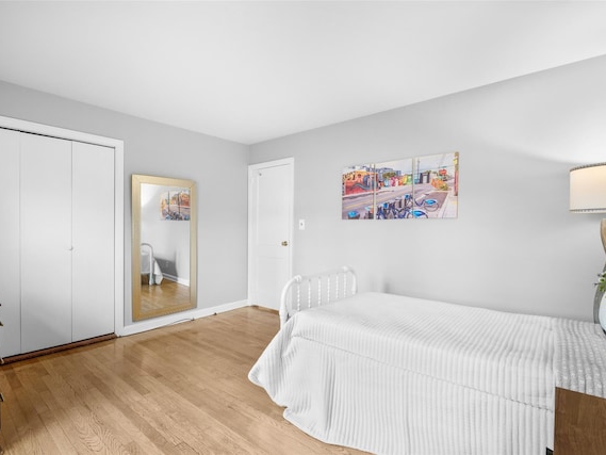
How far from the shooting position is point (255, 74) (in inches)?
97.3

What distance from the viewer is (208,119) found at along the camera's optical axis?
3547mm

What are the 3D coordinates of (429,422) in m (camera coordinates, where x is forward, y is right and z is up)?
(1.56, 0.64, -0.99)

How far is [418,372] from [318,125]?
2.88 meters

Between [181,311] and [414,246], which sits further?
[181,311]

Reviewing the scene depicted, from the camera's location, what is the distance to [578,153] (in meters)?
2.17

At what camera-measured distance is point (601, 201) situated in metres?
1.71

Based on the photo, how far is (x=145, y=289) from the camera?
357 cm

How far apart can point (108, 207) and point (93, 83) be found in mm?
1195

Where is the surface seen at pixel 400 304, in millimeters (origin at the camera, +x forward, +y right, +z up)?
(2442, 778, -607)

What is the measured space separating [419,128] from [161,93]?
94.9 inches

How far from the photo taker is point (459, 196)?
106 inches

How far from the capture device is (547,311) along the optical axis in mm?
2286

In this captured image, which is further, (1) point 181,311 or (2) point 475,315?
(1) point 181,311

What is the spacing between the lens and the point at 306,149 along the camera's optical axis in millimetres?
3881

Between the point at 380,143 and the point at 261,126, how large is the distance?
56.9 inches

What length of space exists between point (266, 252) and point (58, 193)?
7.84 feet

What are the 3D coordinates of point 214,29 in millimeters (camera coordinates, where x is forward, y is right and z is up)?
(1924, -542, 1219)

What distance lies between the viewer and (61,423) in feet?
6.30

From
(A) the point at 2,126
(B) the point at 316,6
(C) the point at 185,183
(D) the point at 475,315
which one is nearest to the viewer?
(B) the point at 316,6

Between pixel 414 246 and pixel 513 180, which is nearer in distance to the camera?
pixel 513 180

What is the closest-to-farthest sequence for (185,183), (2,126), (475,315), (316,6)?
(316,6)
(475,315)
(2,126)
(185,183)

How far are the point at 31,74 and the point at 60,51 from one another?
1.94ft
